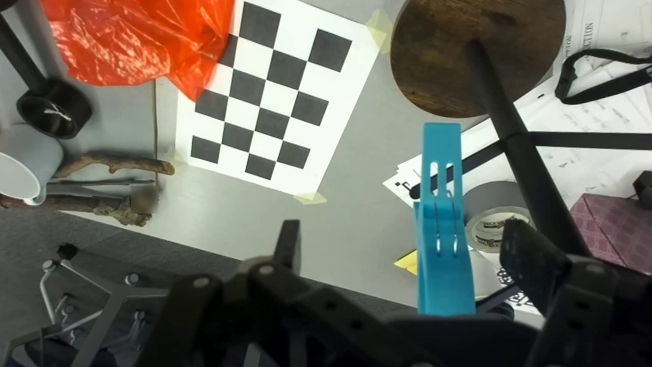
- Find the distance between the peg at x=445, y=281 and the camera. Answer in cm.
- about 18.2 cm
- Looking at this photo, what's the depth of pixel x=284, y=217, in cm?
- about 62.4 cm
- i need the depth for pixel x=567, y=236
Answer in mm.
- about 195 mm
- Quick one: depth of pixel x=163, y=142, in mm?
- about 541 mm
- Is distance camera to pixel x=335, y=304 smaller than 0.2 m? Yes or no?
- yes
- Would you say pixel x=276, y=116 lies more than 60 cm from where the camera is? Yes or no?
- no
